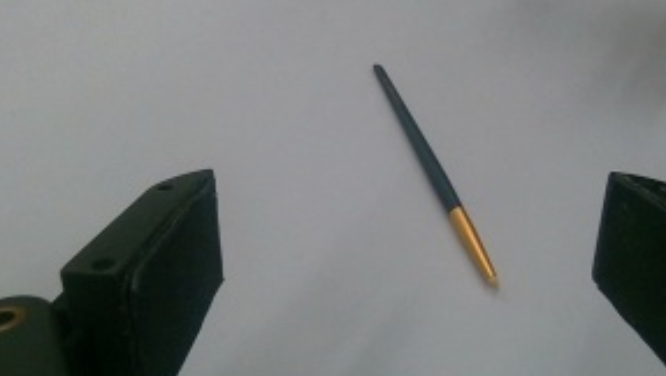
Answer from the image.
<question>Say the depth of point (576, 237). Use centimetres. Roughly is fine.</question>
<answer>The scene depth at point (576, 237) is 23 cm.</answer>
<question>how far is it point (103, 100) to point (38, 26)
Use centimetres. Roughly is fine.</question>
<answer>The Euclidean distance from point (103, 100) to point (38, 26) measures 8 cm.</answer>
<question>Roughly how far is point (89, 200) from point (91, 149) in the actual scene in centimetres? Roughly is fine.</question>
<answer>The 3D distance between point (89, 200) and point (91, 149) comes to 3 cm.</answer>
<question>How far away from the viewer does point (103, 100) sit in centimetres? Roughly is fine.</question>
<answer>Relative to the camera, point (103, 100) sits at a depth of 26 cm.</answer>
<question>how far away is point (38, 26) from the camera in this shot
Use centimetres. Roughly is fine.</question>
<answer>In camera coordinates, point (38, 26) has a depth of 30 cm.</answer>
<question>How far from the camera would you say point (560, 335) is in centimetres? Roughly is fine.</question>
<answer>The z-distance from the camera to point (560, 335) is 20 cm.</answer>
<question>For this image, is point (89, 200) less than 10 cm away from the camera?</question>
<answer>no</answer>
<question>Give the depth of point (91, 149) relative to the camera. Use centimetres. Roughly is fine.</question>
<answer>Relative to the camera, point (91, 149) sits at a depth of 24 cm.</answer>
